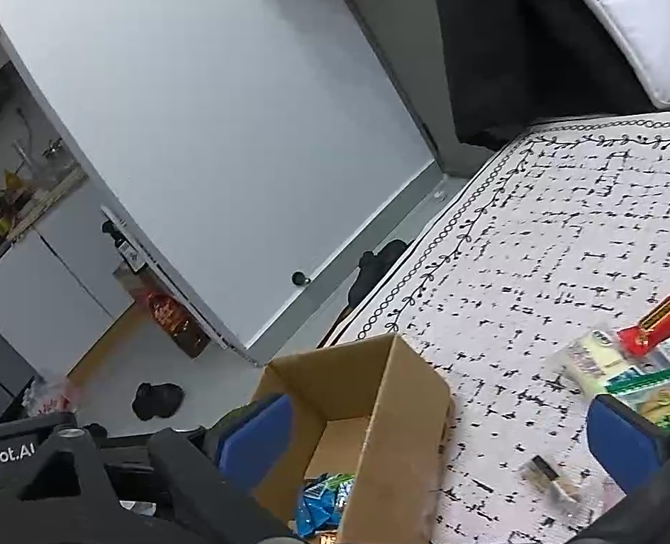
- farther-by the spot at (139, 144) vs the spot at (584, 291) (metres): 0.9
- closest between the spot at (113, 331) and the spot at (137, 144): spot at (137, 144)
- the spot at (62, 264) distance from viewpoint (metres): 2.3
- the spot at (485, 208) depth from viewpoint (metres): 0.6
- camera range to the spot at (275, 28) (metres): 1.5
- line length the spot at (137, 144) to the spot at (62, 264) (metres): 1.3
